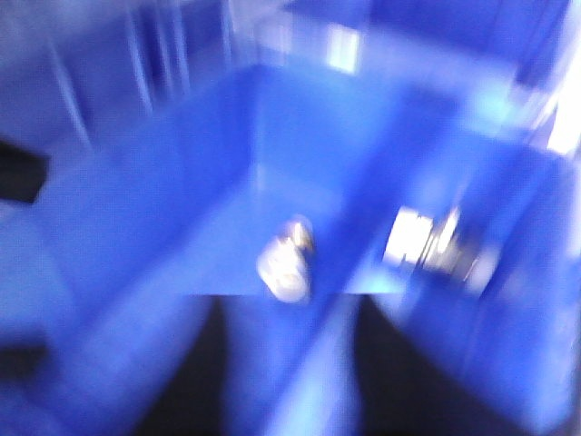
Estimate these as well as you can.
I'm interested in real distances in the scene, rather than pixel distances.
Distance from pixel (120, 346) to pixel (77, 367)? The distance is about 0.033 metres.
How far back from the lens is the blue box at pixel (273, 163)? About 0.523 metres from the camera.
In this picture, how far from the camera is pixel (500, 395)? 0.249 metres or so.
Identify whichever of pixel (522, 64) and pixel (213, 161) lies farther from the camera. Pixel (522, 64) is further.
